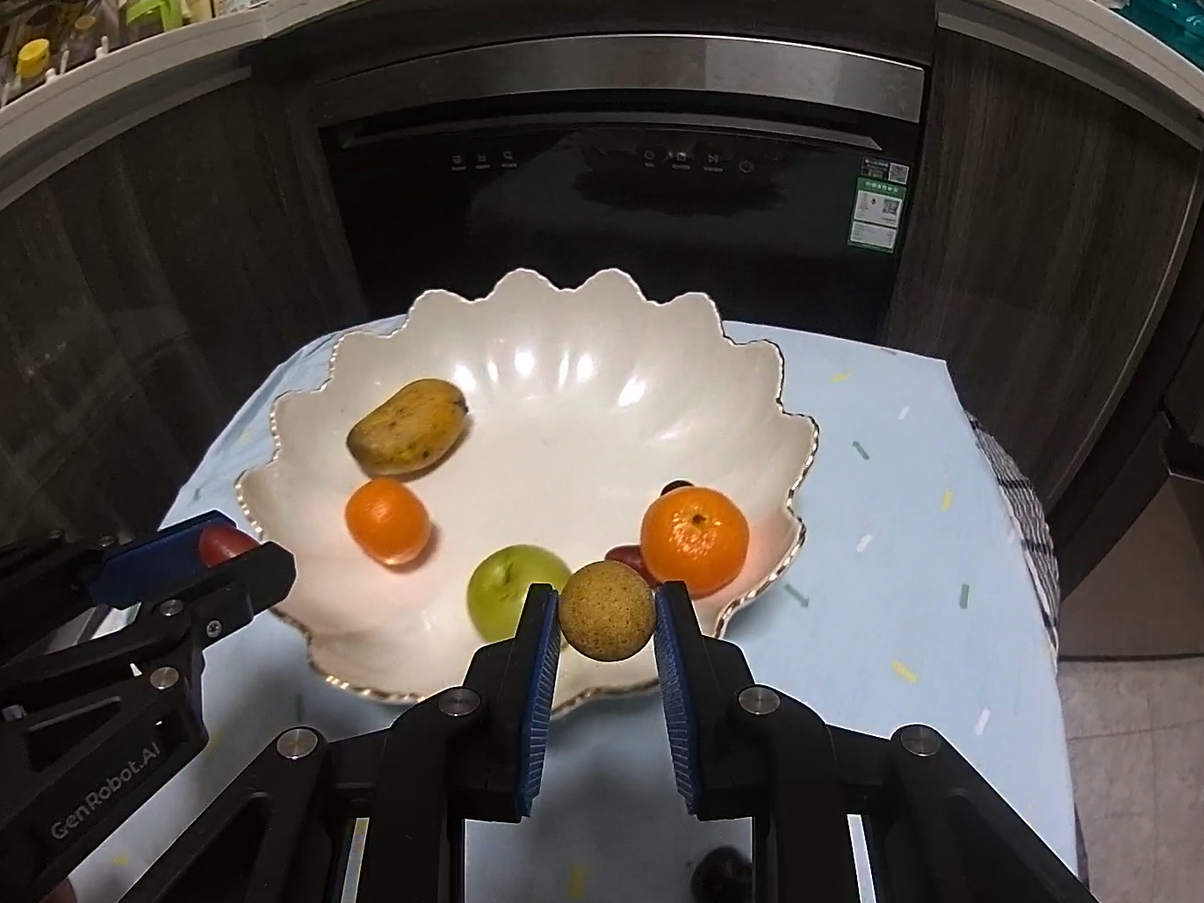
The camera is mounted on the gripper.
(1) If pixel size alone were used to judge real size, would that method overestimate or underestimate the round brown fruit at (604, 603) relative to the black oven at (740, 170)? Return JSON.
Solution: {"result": "overestimate"}
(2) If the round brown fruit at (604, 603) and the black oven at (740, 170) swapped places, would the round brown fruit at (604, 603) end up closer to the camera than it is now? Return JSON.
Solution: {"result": "no"}
